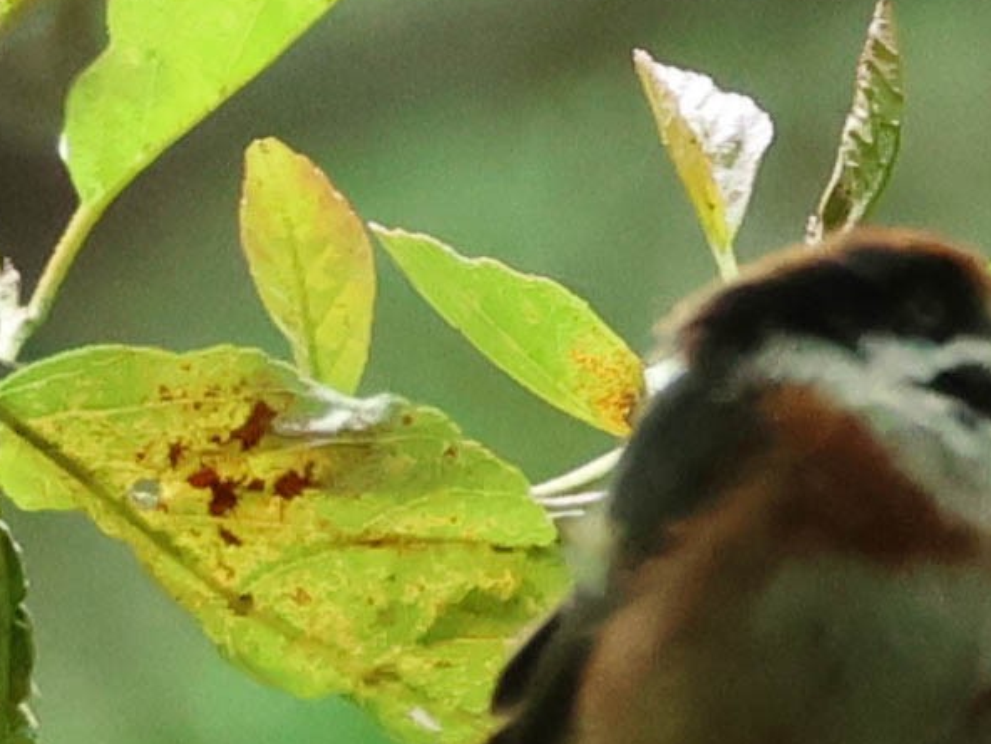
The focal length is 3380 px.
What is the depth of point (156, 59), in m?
0.280
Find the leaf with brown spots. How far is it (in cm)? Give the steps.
Pixel: (297, 523)
Edges: (9, 379), (514, 632)
Span in pixels = sqrt((514 - 9)^2 + (632 - 379)^2) = 565 px
Actual span: about 4.4 cm
Distance = focal length * actual span / span in pixels = 3380 * 4.4 / 565 = 26.3 cm
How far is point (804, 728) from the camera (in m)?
0.280
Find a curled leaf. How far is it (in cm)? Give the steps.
Pixel: (308, 262)
Edges: (267, 139), (352, 391)
Span in pixels = sqrt((352 - 267)^2 + (391 - 139)^2) = 266 px
Actual span: about 2.3 cm
Distance = focal length * actual span / span in pixels = 3380 * 2.3 / 266 = 29.2 cm
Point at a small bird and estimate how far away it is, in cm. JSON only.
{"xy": [762, 582], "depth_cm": 27.9}
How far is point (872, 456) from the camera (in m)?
0.282
